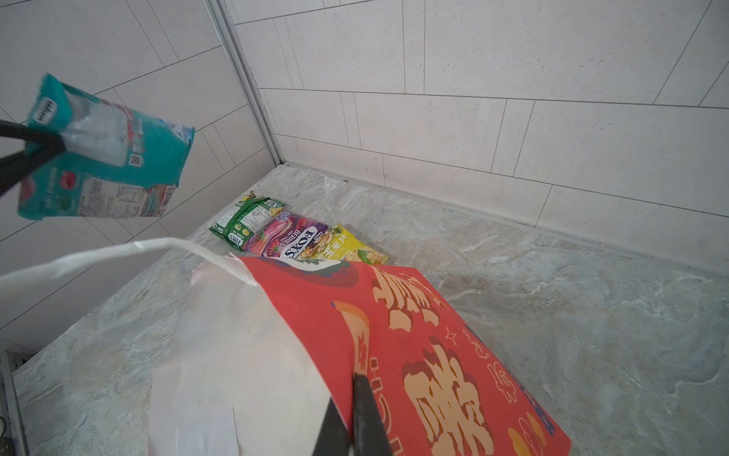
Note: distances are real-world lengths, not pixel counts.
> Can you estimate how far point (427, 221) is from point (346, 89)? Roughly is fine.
0.32 m.
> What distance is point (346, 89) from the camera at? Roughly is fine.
0.56 m.
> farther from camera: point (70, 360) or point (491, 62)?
Point (70, 360).
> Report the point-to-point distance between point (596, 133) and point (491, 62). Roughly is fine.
0.18 m.
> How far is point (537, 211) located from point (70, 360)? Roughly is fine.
0.92 m.
